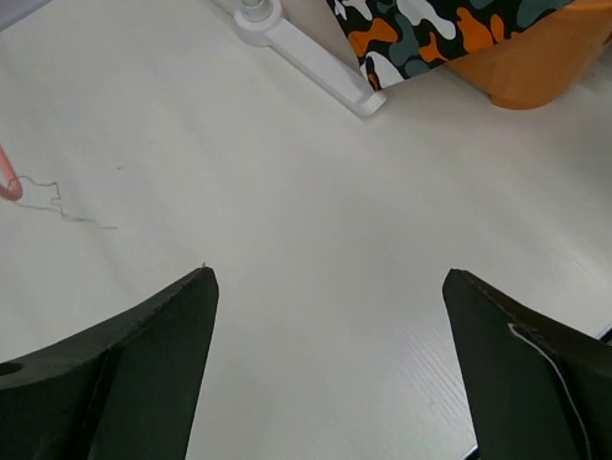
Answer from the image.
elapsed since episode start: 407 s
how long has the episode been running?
407 s
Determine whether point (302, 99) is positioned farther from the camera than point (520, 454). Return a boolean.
True
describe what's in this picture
Two dark gripper fingers over a mostly bare white surface, with a camo-patterned piece in orange, white, green and black, an orange object and a white bar-like base at the top, and a pinkish rod end with a thin thread at the left.
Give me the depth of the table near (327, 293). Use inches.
17.7 inches
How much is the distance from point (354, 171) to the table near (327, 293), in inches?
5.0 inches
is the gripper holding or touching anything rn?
No, nothing
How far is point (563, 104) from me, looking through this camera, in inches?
18.7 inches
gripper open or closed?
Open
